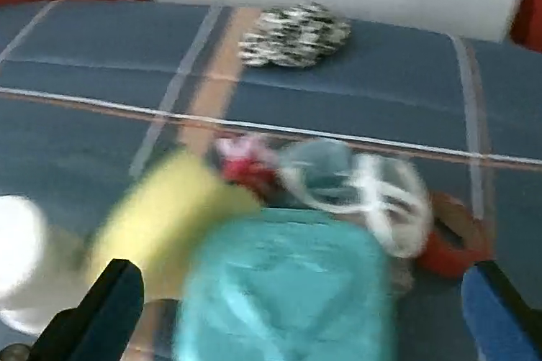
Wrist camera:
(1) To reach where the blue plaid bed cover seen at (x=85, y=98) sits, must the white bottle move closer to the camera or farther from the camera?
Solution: farther
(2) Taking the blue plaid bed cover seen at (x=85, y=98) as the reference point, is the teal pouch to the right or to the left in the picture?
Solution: right
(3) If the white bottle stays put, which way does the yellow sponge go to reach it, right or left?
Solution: left
